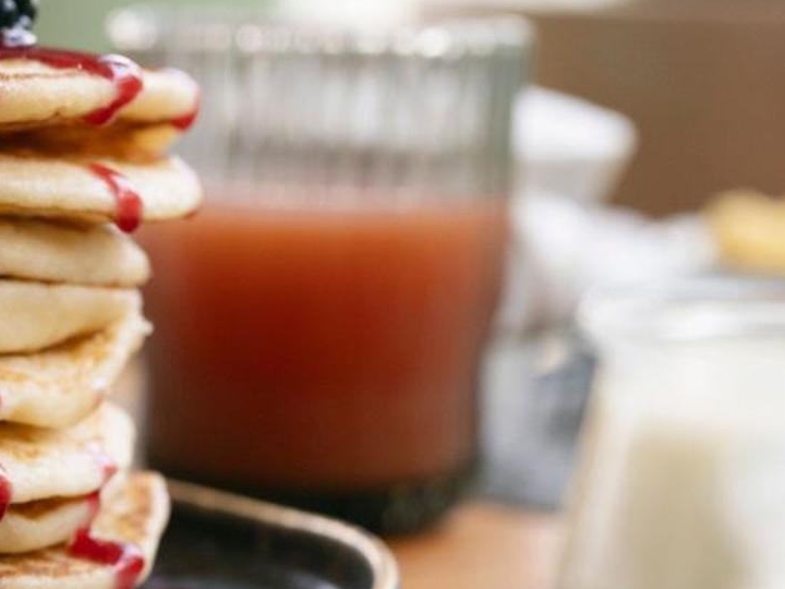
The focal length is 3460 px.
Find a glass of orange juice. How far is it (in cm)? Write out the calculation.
Pixel: (333, 259)
Endpoints: (315, 507), (346, 32)
Apparent size = sqrt((346 - 315)**2 + (507 - 32)**2) = 476 px
Actual size ~ 9.5 cm
Distance from the camera = focal length * actual size / apparent size = 3460 * 9.5 / 476 = 69.1 cm
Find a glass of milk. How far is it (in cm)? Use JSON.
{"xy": [686, 553], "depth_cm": 40.8}
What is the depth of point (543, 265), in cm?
86.9
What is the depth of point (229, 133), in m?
0.69
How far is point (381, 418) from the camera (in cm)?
68.7
